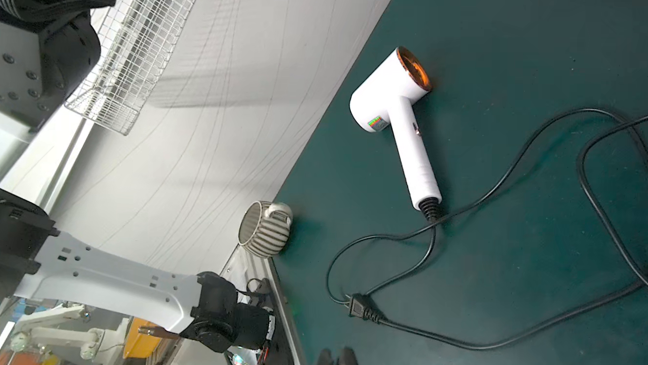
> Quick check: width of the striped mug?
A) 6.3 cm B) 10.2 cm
B) 10.2 cm
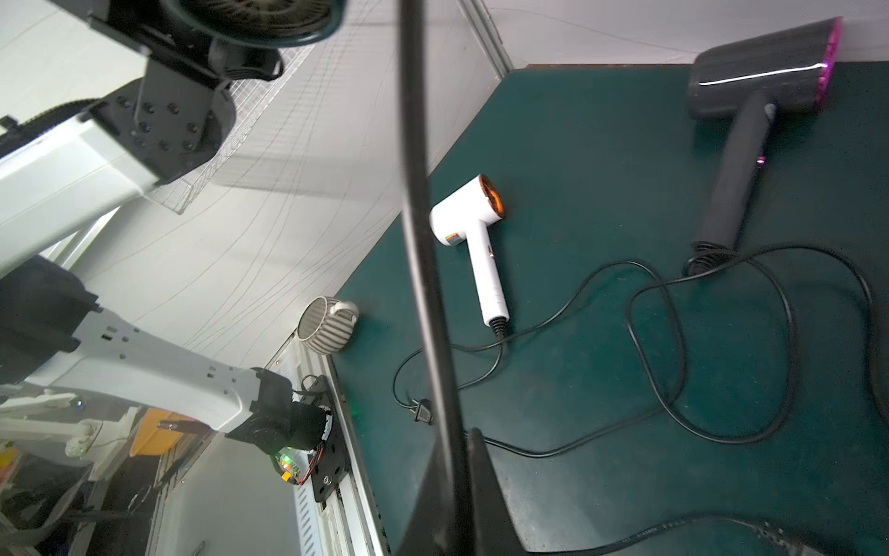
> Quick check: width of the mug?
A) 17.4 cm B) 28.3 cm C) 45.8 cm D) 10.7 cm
D) 10.7 cm
